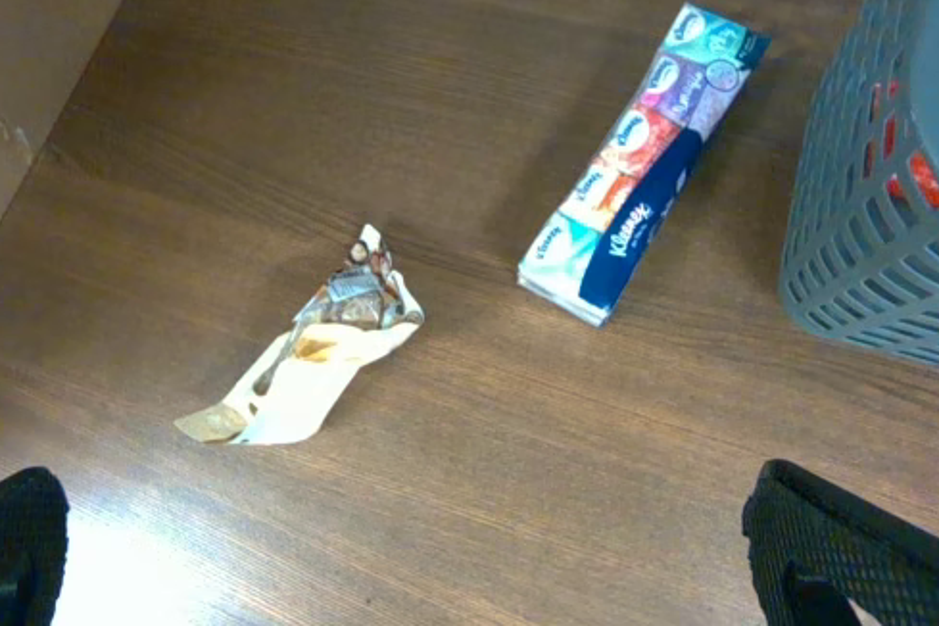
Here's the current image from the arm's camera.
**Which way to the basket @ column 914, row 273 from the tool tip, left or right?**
right

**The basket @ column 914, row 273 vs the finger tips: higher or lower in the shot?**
higher

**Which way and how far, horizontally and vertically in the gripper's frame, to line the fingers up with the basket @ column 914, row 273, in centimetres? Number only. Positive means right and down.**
(22.7, 5.2)

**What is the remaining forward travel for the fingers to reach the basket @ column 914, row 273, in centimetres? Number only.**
19.3

